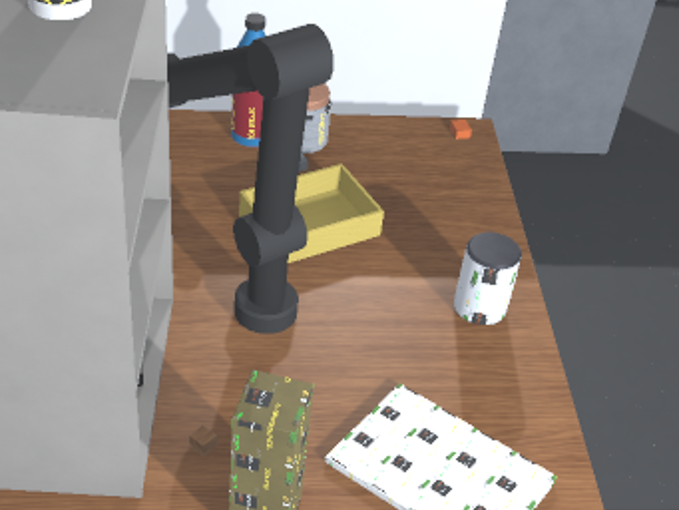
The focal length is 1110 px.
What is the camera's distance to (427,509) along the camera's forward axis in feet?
4.192

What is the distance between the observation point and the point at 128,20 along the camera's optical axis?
1050 mm

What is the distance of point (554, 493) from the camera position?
1.327 m

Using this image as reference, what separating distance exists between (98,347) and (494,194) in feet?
2.757

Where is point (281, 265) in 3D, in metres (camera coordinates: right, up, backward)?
(-0.074, -0.015, -1.439)

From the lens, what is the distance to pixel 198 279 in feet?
5.111

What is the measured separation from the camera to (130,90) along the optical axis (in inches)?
49.96

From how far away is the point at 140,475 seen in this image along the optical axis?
1.240 meters

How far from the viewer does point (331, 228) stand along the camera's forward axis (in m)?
1.602

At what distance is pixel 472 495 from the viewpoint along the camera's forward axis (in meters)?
1.300

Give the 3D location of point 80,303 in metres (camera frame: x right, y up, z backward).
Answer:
(-0.249, -0.047, -1.066)

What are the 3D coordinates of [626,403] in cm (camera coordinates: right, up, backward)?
(59.0, -30.6, -228.9)

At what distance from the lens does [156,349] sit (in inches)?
56.49
